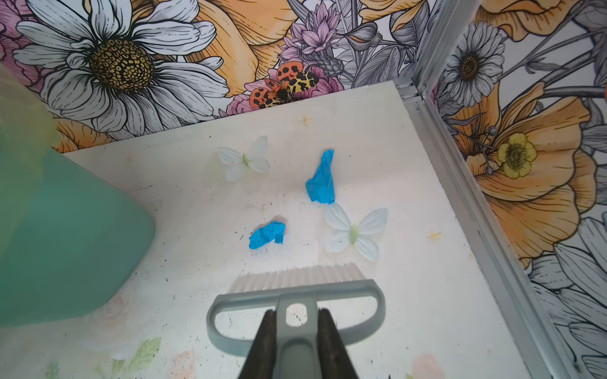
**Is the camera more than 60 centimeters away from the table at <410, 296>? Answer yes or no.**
no

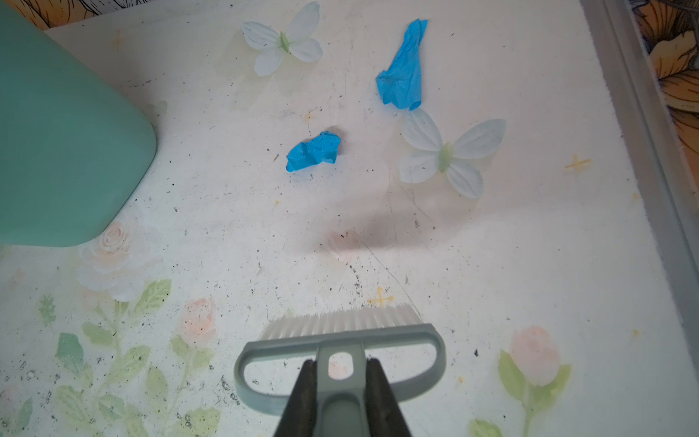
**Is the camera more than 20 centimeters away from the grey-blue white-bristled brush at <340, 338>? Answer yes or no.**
no

